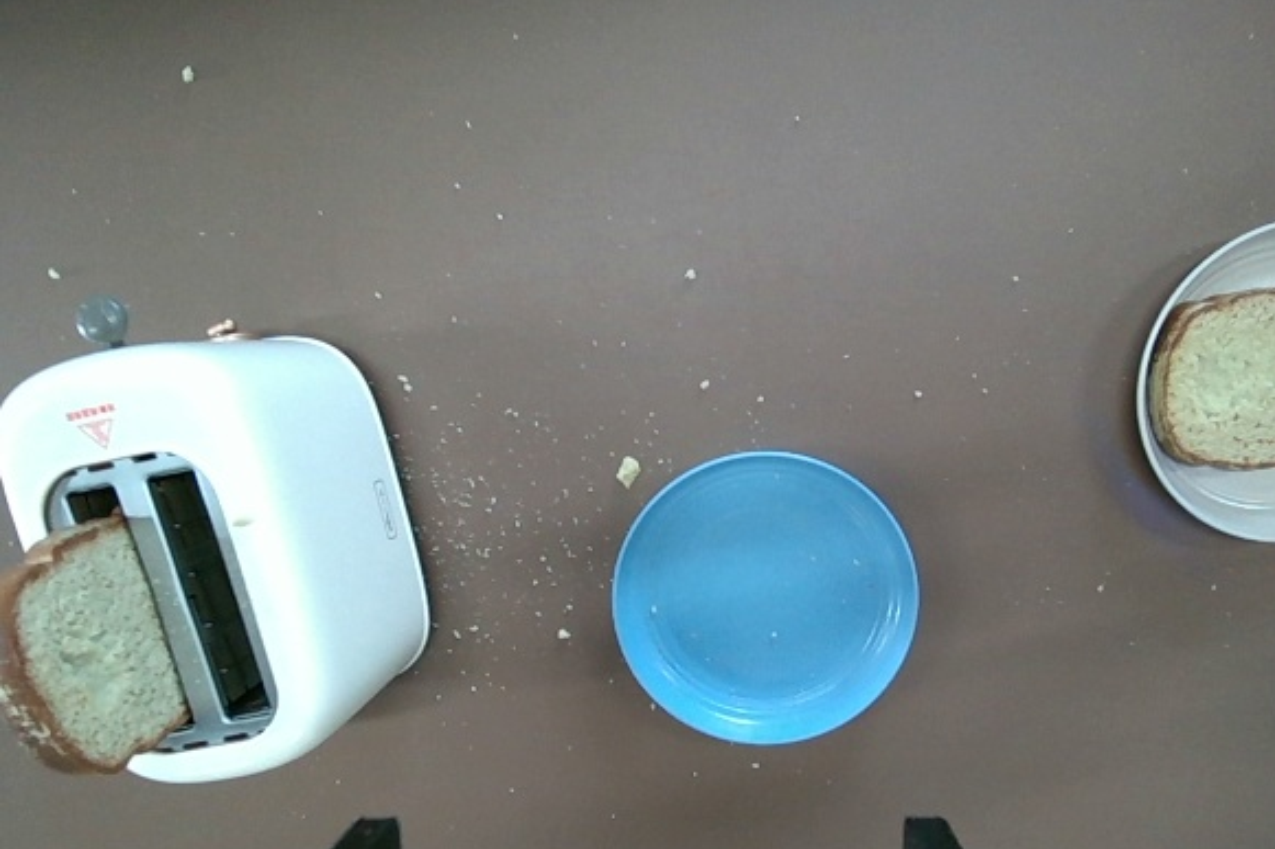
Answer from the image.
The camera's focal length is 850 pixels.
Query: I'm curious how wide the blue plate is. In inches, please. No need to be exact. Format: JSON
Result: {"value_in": 8}
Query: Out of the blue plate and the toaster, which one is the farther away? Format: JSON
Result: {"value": "blue plate"}
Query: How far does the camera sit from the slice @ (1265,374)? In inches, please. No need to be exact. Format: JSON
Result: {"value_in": 20}
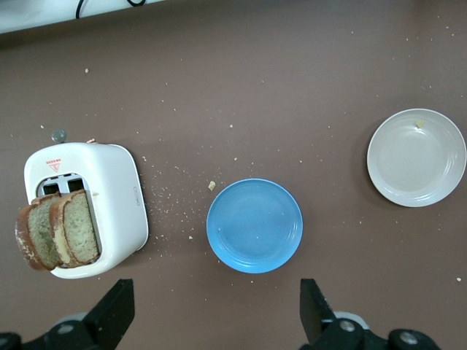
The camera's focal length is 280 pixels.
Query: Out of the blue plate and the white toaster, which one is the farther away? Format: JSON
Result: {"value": "blue plate"}
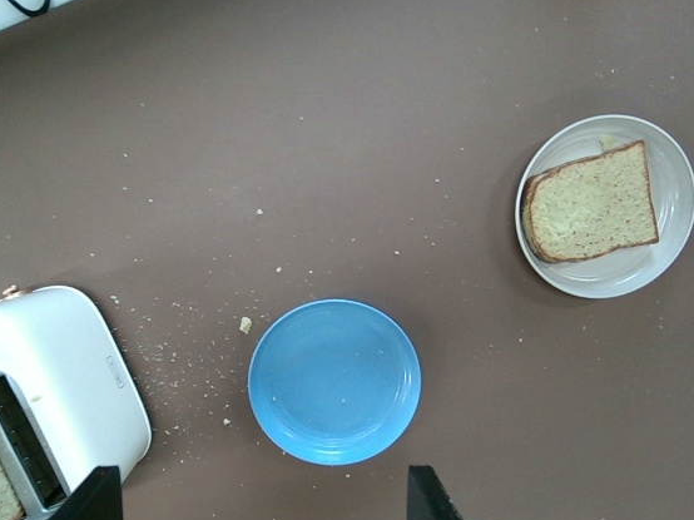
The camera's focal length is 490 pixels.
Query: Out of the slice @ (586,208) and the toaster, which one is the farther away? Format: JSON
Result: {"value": "slice"}
